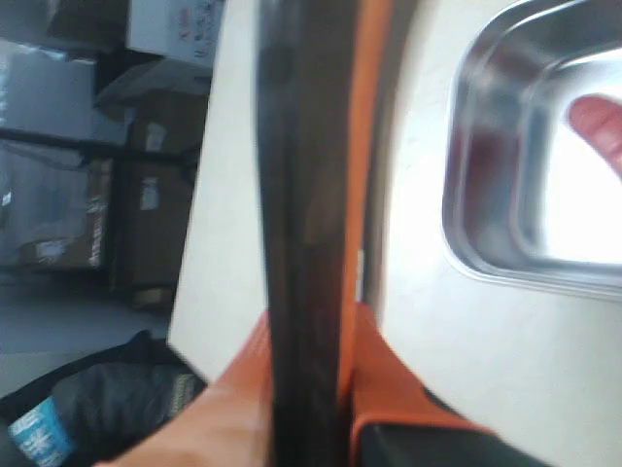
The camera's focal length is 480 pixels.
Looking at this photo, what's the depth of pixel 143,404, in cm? 75
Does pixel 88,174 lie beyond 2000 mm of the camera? No
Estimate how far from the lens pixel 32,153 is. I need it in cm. 161
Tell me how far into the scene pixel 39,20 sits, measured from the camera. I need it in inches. 80
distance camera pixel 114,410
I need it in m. 0.74
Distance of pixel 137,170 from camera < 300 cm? Yes
